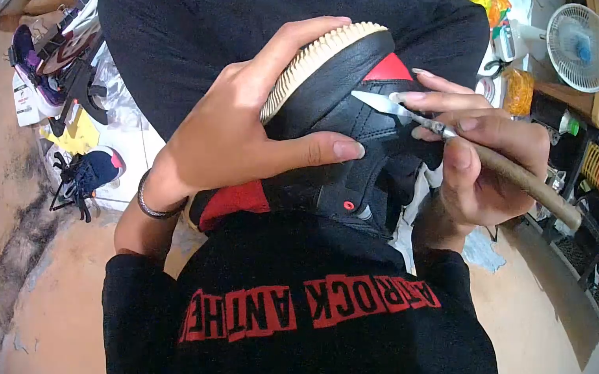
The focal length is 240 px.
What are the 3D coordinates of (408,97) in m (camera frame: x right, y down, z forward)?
(0.066, -0.053, 0.127)

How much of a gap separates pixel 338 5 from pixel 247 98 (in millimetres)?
234

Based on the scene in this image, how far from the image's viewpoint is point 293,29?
0.12 meters

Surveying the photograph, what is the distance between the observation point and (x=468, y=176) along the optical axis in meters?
0.10

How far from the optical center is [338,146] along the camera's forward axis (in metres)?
0.14

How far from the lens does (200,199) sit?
219mm

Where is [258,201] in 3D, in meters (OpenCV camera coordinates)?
(-0.035, 0.013, 0.208)

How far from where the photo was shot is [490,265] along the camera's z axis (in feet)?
1.73

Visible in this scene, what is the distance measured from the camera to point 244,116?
0.458ft

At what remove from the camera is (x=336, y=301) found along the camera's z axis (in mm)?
195

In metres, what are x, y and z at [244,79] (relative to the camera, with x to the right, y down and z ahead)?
(-0.033, -0.064, 0.132)

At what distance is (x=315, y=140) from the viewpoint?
0.14 meters

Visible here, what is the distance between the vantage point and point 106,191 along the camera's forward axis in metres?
0.52
